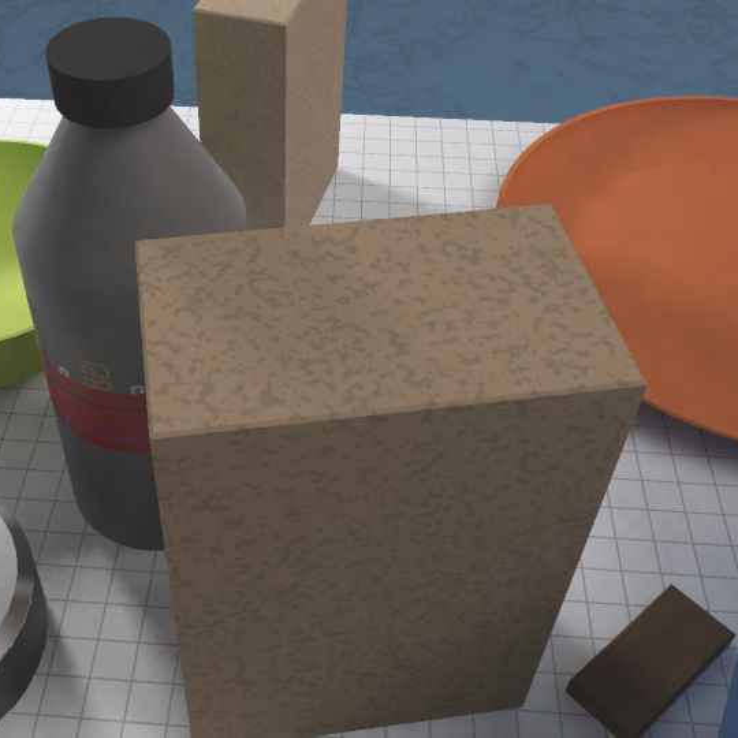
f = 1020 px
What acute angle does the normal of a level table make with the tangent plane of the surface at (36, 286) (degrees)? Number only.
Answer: 1
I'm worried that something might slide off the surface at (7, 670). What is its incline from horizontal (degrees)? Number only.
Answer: 90
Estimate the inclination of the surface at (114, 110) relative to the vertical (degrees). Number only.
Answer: 0
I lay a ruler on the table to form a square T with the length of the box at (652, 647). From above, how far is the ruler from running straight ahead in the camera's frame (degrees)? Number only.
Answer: 44
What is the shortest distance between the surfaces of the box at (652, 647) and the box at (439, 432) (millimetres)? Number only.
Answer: 14
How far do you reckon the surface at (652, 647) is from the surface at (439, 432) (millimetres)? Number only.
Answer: 153
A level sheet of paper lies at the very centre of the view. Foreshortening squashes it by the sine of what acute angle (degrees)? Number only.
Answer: 46
